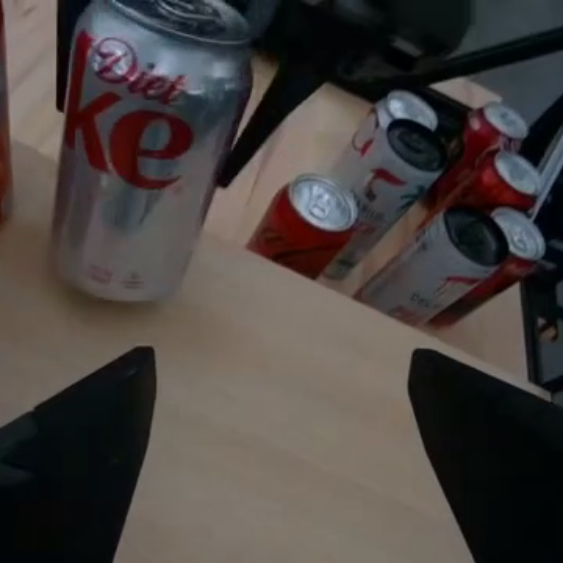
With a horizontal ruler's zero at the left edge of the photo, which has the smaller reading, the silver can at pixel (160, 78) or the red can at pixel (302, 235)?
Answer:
the silver can
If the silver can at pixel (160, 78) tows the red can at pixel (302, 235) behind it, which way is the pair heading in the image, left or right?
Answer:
left
